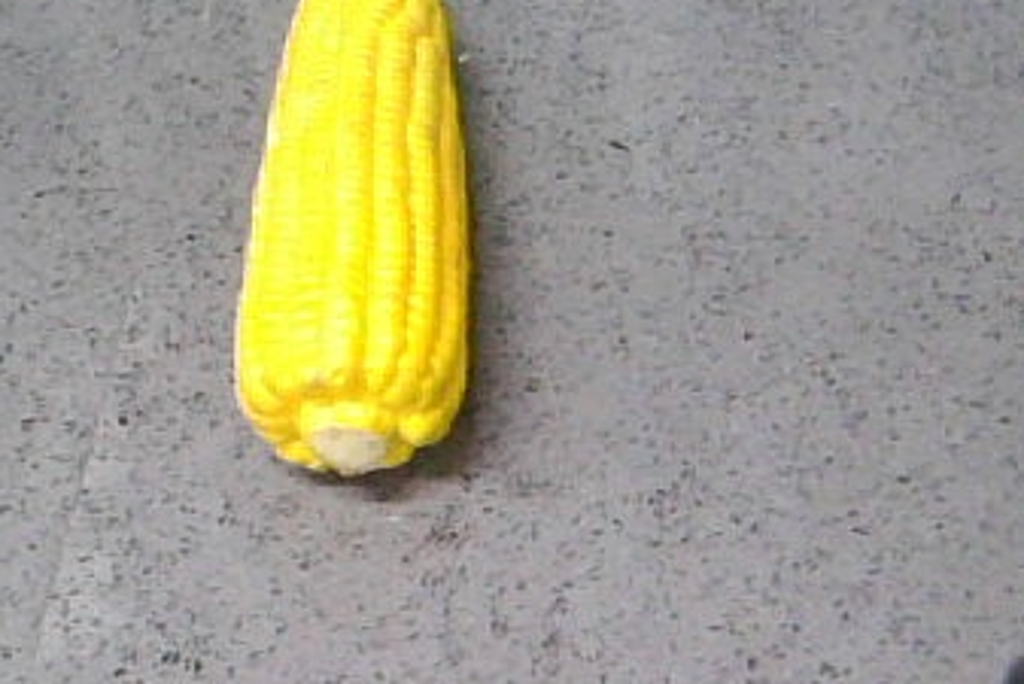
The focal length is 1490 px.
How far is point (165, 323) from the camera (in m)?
0.374
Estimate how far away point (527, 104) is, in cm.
42.2
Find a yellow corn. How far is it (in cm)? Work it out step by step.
Location: (350, 335)
Opposite edges: (253, 199), (466, 199)
Span in pixels = 466 - 253 = 213 px
True span ≈ 4.9 cm
Depth = focal length · true span / span in pixels = 1490 · 4.9 / 213 = 34.3 cm
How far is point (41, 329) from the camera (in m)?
0.374
